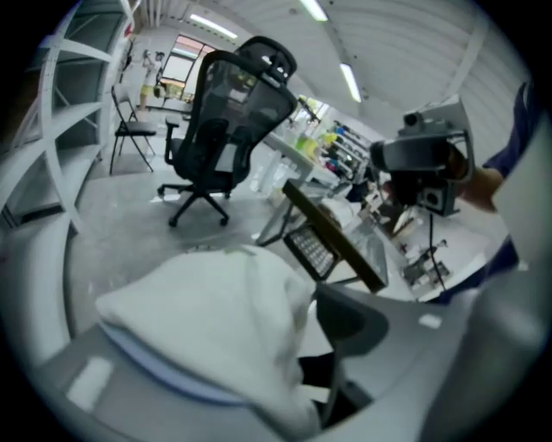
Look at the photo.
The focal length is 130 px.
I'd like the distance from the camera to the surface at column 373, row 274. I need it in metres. 0.385 metres
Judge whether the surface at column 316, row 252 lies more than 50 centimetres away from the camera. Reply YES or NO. YES
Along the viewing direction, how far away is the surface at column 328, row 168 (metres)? 0.963 metres
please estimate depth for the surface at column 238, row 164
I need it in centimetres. 71.4 centimetres
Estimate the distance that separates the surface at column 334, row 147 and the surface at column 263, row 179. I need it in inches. 125.1 inches
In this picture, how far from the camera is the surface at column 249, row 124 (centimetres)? 59.3 centimetres
